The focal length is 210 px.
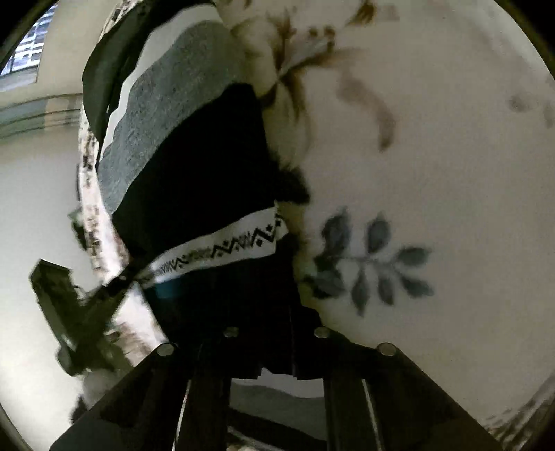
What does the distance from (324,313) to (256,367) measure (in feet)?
0.202

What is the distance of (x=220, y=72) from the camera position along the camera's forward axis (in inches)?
3.22

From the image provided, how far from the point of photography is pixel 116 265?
1.209 feet

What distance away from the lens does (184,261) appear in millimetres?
132

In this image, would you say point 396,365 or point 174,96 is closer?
point 396,365

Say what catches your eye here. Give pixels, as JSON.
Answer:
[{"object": "white zigzag band", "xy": [222, 246]}]

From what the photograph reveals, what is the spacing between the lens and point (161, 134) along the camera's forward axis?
0.351 ft

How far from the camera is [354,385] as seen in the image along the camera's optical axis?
0.169 feet

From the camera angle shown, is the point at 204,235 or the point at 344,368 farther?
the point at 204,235

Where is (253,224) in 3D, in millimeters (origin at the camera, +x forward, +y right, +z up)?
(104, -11, 5)

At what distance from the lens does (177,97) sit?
0.307 ft

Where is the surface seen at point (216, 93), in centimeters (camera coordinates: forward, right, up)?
(8.6, -2.9, 6.9)

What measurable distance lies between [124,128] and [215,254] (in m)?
0.139

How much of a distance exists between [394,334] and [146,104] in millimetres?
217

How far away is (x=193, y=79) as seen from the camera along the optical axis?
85mm

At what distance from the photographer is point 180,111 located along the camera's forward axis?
0.314 feet

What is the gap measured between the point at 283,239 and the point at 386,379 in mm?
81
